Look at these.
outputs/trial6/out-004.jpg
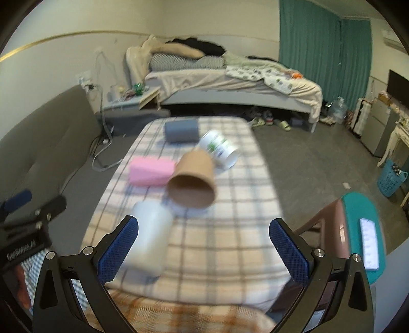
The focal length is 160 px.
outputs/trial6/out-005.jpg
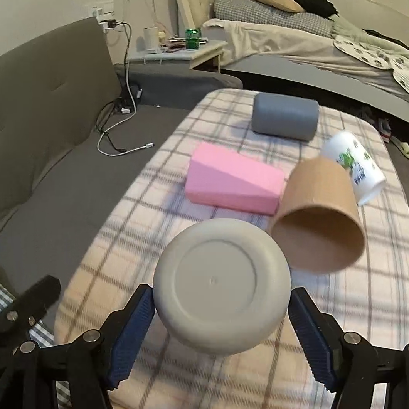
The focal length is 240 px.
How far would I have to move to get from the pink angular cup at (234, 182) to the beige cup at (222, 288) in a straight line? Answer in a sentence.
The segment joining the pink angular cup at (234, 182) and the beige cup at (222, 288) has a length of 14.4 cm.

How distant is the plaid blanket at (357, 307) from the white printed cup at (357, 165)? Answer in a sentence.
The real-world distance between the white printed cup at (357, 165) and the plaid blanket at (357, 307) is approximately 16.6 cm.

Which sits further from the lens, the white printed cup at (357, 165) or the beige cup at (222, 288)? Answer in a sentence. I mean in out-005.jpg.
Out of the beige cup at (222, 288) and the white printed cup at (357, 165), the one further from the camera is the white printed cup.

